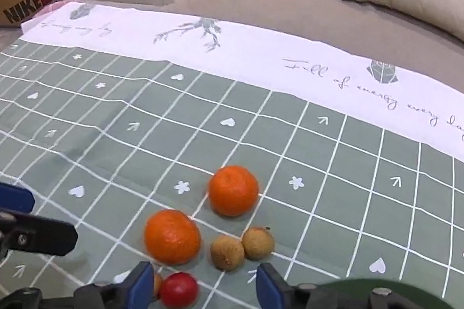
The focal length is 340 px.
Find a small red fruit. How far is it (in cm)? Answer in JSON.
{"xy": [179, 290], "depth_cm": 23.7}
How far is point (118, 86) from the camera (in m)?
0.414
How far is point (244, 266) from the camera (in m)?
0.265
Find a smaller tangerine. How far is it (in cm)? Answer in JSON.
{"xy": [232, 187], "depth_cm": 27.3}
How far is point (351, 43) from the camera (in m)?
0.453
